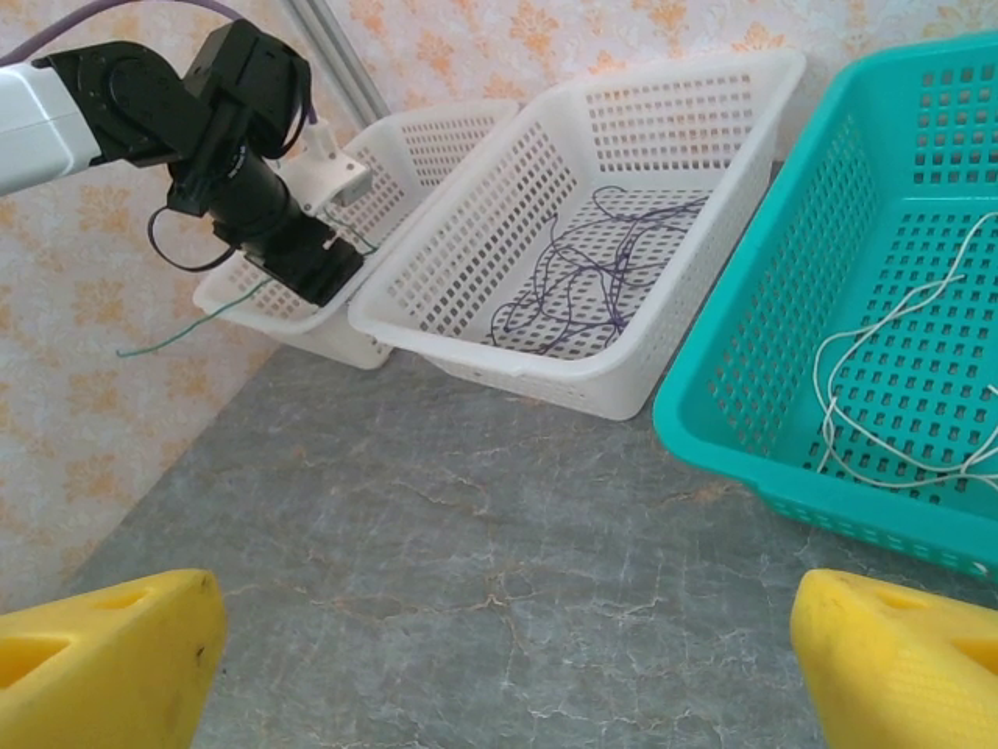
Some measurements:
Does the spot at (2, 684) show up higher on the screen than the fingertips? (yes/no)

no

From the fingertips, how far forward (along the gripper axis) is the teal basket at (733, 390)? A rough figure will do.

~22 centimetres

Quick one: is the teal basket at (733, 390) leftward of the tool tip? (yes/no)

no

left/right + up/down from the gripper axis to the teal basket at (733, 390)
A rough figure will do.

12 centimetres to the right and 8 centimetres down

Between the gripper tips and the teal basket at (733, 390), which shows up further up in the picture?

the teal basket at (733, 390)

